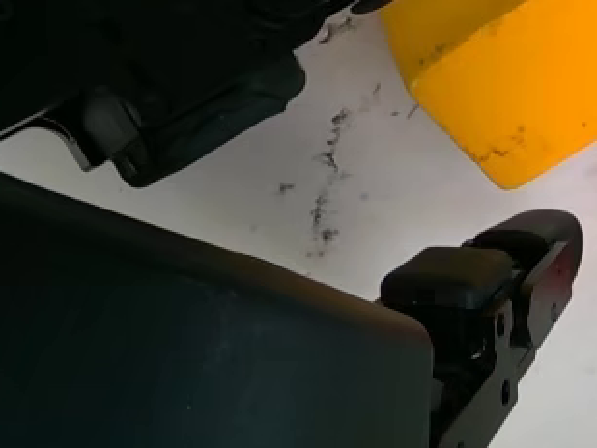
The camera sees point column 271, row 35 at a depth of 3 inches.
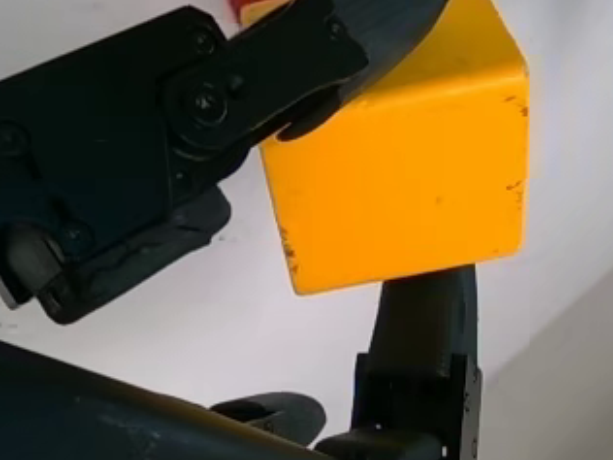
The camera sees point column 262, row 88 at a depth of 4 inches.
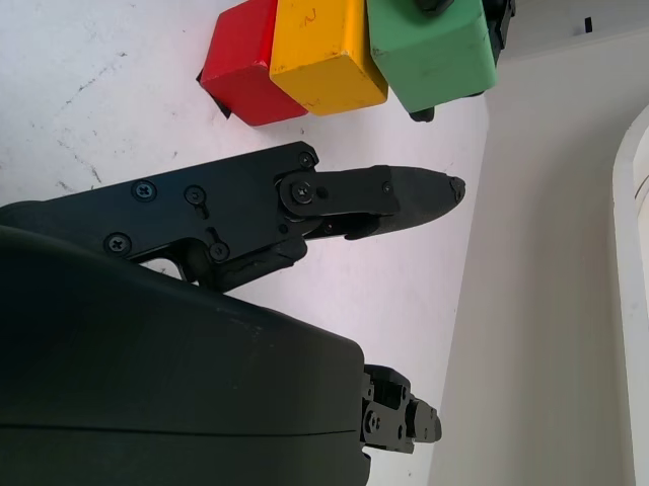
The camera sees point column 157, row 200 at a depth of 3 inches.
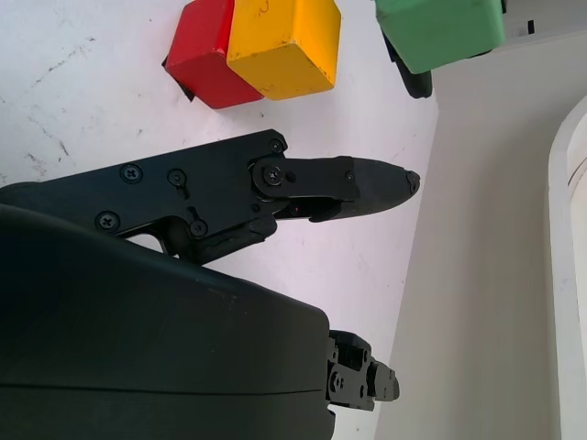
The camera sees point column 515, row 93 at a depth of 57 inches.
